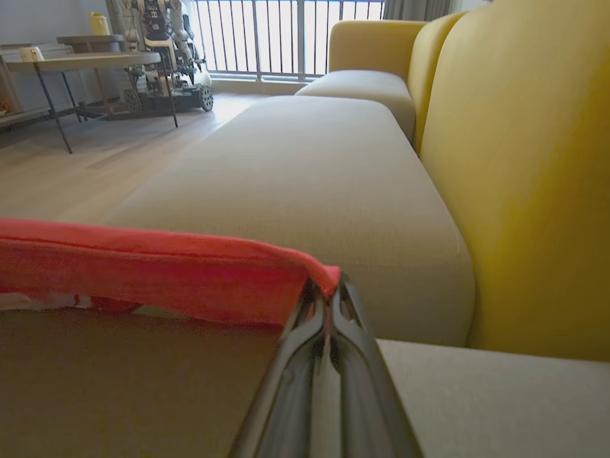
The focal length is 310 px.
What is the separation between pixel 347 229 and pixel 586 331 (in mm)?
305

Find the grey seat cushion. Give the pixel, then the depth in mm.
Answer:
(309, 165), 610 mm

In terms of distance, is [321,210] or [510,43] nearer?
[321,210]

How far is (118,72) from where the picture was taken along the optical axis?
9.438 feet

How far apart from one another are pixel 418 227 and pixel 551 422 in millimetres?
288

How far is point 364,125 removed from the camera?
0.89m

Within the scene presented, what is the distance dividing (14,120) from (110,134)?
522 millimetres

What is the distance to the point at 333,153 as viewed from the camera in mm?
673

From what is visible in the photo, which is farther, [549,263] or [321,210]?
[321,210]

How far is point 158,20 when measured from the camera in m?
2.43

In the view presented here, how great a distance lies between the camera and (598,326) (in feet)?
1.05

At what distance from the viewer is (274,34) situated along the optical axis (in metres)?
3.53

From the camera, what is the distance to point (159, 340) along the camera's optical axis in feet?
0.77

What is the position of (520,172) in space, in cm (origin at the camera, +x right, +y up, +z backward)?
(30.3, 8.0, -42.9)

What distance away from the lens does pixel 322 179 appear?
55.5 cm

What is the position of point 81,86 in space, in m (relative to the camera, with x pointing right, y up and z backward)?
(-1.791, 1.138, -2.652)

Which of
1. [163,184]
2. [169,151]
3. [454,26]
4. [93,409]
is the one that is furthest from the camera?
[169,151]

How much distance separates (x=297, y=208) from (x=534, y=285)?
1.065ft
